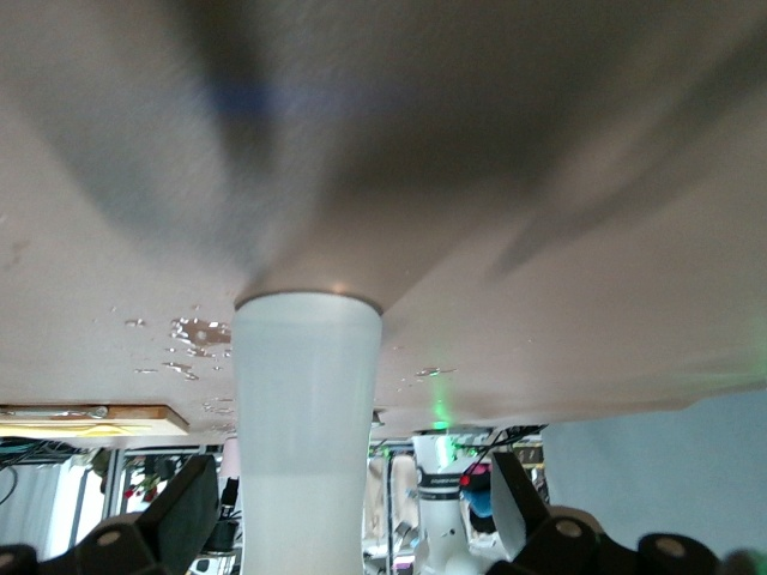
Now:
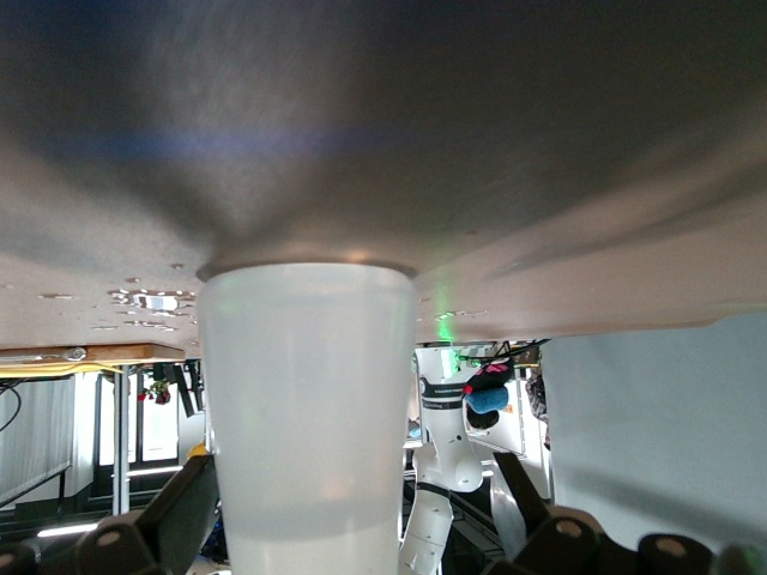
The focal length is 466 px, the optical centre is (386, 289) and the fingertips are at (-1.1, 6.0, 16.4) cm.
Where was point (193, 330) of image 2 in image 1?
[211, 381]
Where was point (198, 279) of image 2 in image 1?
[233, 308]
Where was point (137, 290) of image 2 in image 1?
[191, 319]
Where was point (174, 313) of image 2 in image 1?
[204, 353]
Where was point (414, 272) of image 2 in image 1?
[382, 308]
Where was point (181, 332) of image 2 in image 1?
[200, 384]
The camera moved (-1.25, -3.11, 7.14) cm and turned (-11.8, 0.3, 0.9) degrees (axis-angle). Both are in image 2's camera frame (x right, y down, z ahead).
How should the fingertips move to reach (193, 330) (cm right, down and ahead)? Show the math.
In image 1: (211, 381)
Lens distortion: small
Corrected for the turn = (211, 381) rotated by (11.8, -0.3, -0.9) degrees = (212, 287)
Disparity in y = 287 - 330 = -43 px
Pixels from centre = 287 - 289 = -2 px
Depth = (focal length * move down - pixels from centre * move ahead) / disparity = (466 * (-3.11) - (-2) * 7.14) / (-43) = (-1449.26 - (-14.28)) / (-43) = -1434.98 / (-43) = 33.4 cm
Right of the camera = (x - centre x) * depth / focal length = (193 - 386) * 33.4 / 466 = -13.8 cm
Down from the camera = (y - centre y) * depth / focal length = (330 - 289) * 33.4 / 466 = 2.9 cm
From the fingertips = (right, down, depth) - fingertips = (-13.8, 2.9, 33.4) - (-1.1, 6.0, 16.4) = (-12.7, -3.1, 17.0) cm
Between the fingers? no
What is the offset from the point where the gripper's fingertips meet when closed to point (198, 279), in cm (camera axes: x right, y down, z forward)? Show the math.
In image 1: (233, 308)
Lens distortion: small
Corrected for the turn = (233, 308) rotated by (11.8, -0.3, -0.9) degrees = (228, 214)
Disparity in y = 214 - 279 = -65 px
Pixels from centre = 214 - 289 = -75 px
Depth = (focal length * move down - pixels from centre * move ahead) / disparity = (466 * (-3.11) - (-75) * 7.14) / (-65) = (-1449.26 - (-535.5)) / (-65) = -913.76 / (-65) = 14.1 cm
Right of the camera = (x - centre x) * depth / focal length = (198 - 386) * 14.1 / 466 = -5.7 cm
Down from the camera = (y - centre y) * depth / focal length = (279 - 289) * 14.1 / 466 = -0.3 cm
From the fingertips = (right, down, depth) - fingertips = (-5.7, -0.3, 14.1) - (-1.1, 6.0, 16.4) = (-4.6, -6.3, -2.3) cm
Between the fingers? no
